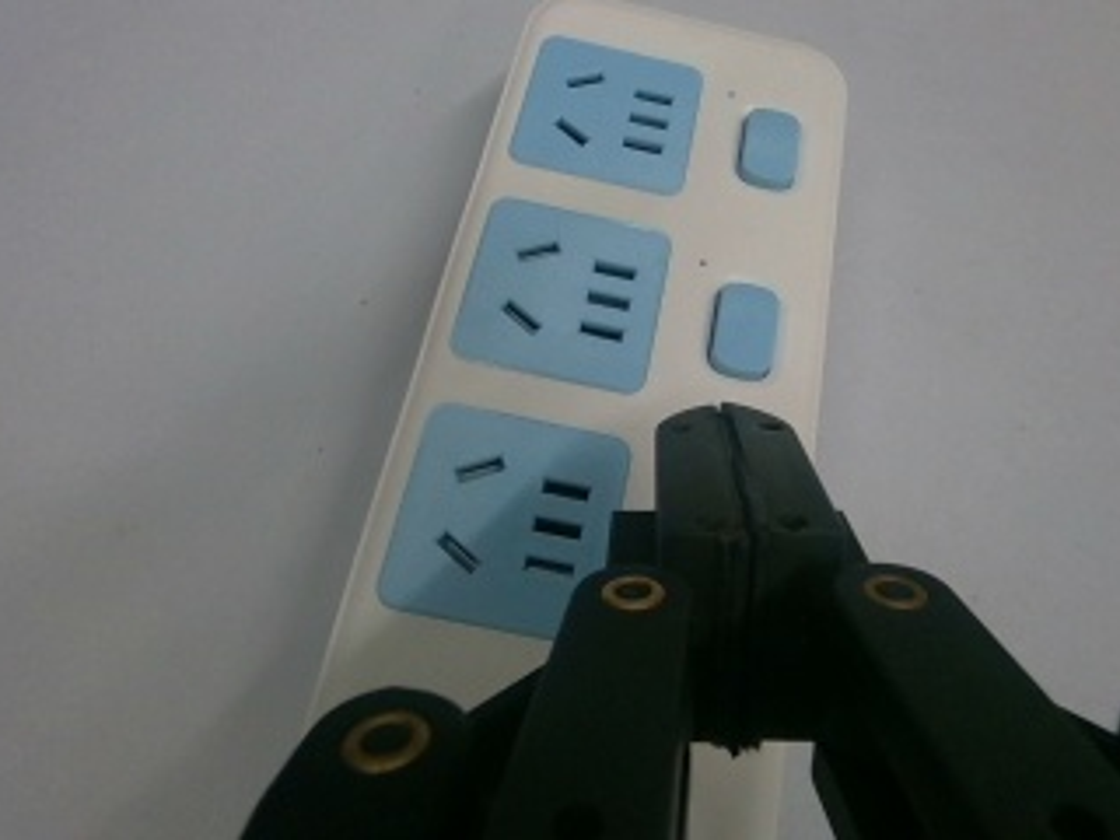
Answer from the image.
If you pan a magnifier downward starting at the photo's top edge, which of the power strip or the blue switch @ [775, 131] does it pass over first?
The blue switch
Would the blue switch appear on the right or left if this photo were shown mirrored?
Left
